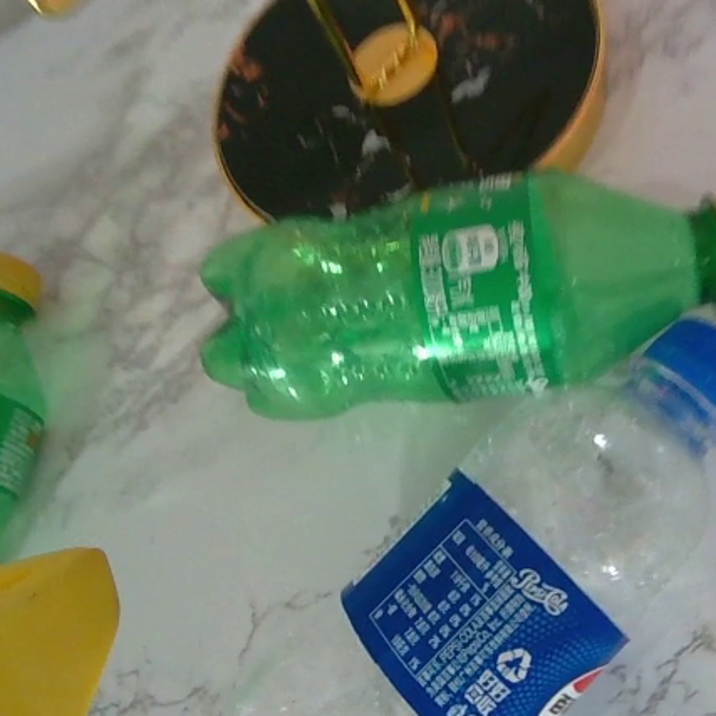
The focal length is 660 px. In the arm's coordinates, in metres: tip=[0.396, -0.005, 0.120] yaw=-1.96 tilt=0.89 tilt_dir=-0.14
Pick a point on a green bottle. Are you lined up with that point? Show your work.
Green bottle: pixel (453, 311)
Spot straight below the gripper: (509, 599)
Offset right in the image ≈ -0.011 m
Offset up in the image ≈ 0.066 m
Image right, in the arm's axes = (cos(yaw), sin(yaw)) = (cos(-1.96), sin(-1.96)) = (-0.379, -0.925)
Image up, in the arm's axes = (-sin(yaw), cos(yaw)) = (0.925, -0.379)
Move = offset right × image right + offset up × image up = -0.011 × (-0.379, -0.925) + 0.066 × (0.925, -0.379) = (0.065, -0.015) m
Goal = tip + move = (0.396, -0.005) + (0.065, -0.015) = (0.461, -0.020) m
Length of the move = √(0.065² + (-0.015)²) = 0.067 m
Lined up (within 0.02 m)? 0.067 ≥ 0.02, so no
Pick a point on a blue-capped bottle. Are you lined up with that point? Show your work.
Blue-capped bottle: pixel (570, 537)
Spot straight below the gripper: (509, 599)
Offset right in the image ≈ 0.012 m
Offset up in the image ≈ 0.013 m
Image right, in the arm's axes = (cos(yaw), sin(yaw)) = (cos(-1.96), sin(-1.96)) = (-0.379, -0.925)
Image up, in the arm's axes = (-sin(yaw), cos(yaw)) = (0.925, -0.379)
Move = offset right × image right + offset up × image up = 0.012 × (-0.379, -0.925) + 0.013 × (0.925, -0.379) = (0.007, -0.016) m
Goal = tip + move = (0.396, -0.005) + (0.007, -0.016) = (0.403, -0.021) m
Length of the move = √(0.007² + (-0.016)²) = 0.017 m
Lined up (within 0.02 m)? 0.017 < 0.02, so yes
